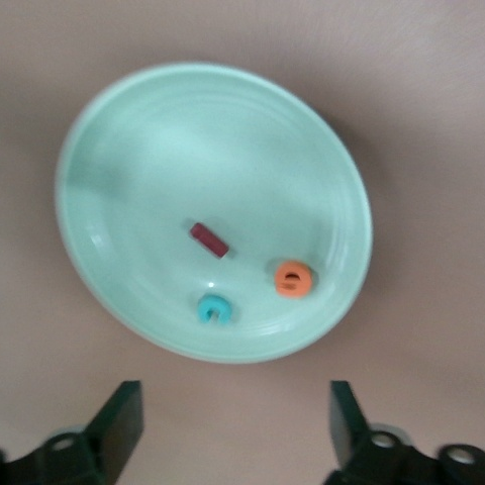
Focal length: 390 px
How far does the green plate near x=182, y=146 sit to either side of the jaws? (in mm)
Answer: It's 39 millimeters left.
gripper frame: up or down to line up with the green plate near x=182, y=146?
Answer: You'd move up.
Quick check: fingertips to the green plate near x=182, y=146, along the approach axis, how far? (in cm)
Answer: Approximately 9.3 centimeters.
